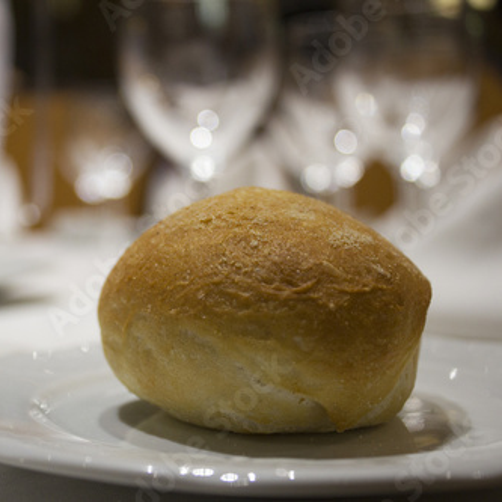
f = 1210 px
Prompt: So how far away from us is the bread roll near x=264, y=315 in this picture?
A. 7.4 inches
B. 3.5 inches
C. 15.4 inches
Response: C

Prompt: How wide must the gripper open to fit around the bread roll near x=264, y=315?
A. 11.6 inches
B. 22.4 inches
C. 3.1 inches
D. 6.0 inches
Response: C

